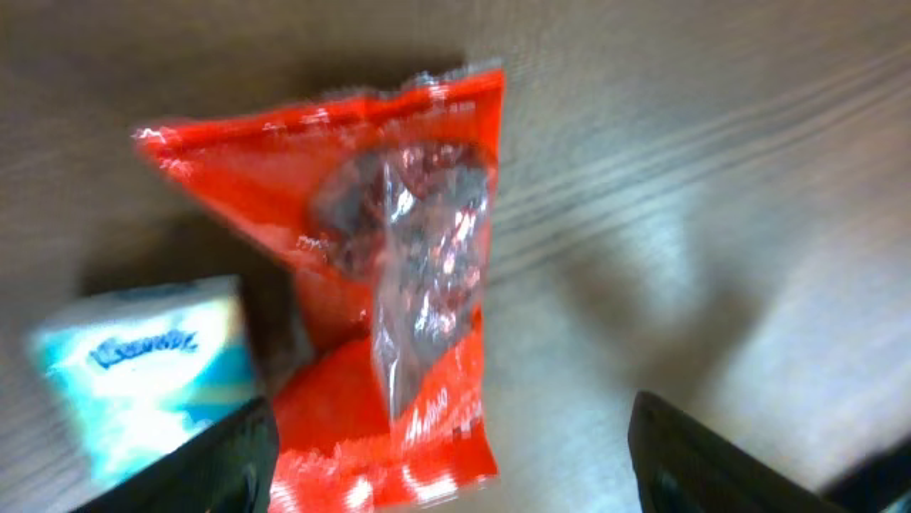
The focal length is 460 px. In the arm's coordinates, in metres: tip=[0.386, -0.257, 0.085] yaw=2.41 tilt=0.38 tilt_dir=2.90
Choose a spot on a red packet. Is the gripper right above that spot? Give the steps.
Red packet: at (349, 178)
Spot straight below the gripper: (396, 320)
Error right in the image ~ -0.012 m
Error up in the image ~ 0.043 m
Image right, in the arm's axes = (cos(yaw), sin(yaw)) = (cos(2.41), sin(2.41)) = (-0.744, 0.668)
Image up, in the arm's axes = (-sin(yaw), cos(yaw)) = (-0.668, -0.744)
Move = error right * image right + error up * image up = -0.012 * (-0.744, 0.668) + 0.043 * (-0.668, -0.744) = (-0.020, -0.040) m
New position = tip + move = (0.386, -0.257) + (-0.020, -0.040) = (0.366, -0.297) m
Length of the move = sqrt((-0.020)**2 + (-0.040)**2) = 0.045 m
Lined up (within 0.02 m)? 0.045 >= 0.02, so no
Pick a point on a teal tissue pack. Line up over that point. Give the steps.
Teal tissue pack: at (140, 351)
Spot straight below the gripper: (396, 320)
Error right in the image ~ -0.072 m
Error up in the image ~ -0.005 m
Image right, in the arm's axes = (cos(yaw), sin(yaw)) = (cos(2.41), sin(2.41)) = (-0.744, 0.668)
Image up, in the arm's axes = (-sin(yaw), cos(yaw)) = (-0.668, -0.744)
Move = error right * image right + error up * image up = -0.072 * (-0.744, 0.668) + (-0.005) * (-0.668, -0.744) = (0.057, -0.044) m
New position = tip + move = (0.386, -0.257) + (0.057, -0.044) = (0.443, -0.301) m
Length of the move = sqrt(0.057**2 + (-0.044)**2) = 0.072 m
Lined up to begin with (within 0.02 m)? 0.072 >= 0.02, so no
